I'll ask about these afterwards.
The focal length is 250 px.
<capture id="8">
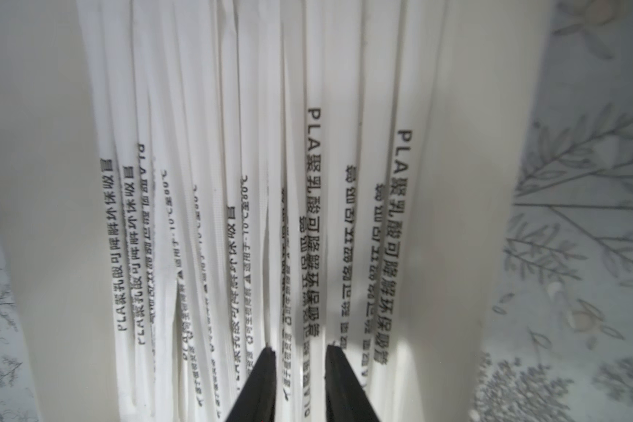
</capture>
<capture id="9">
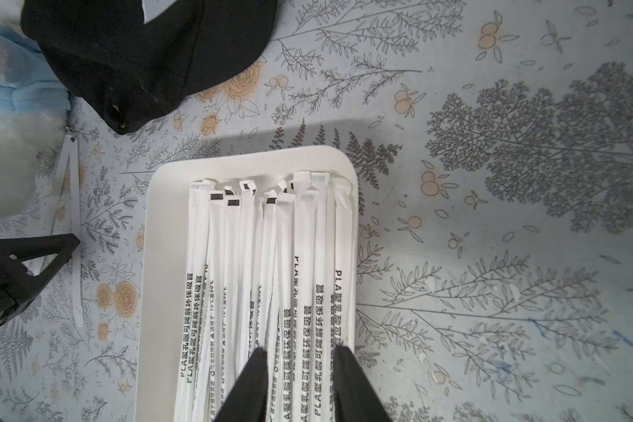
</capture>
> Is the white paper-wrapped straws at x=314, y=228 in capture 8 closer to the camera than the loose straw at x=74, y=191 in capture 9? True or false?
True
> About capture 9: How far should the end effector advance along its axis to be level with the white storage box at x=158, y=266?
About 120 mm
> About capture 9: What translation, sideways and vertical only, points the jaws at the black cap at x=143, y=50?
Left 143 mm, up 116 mm
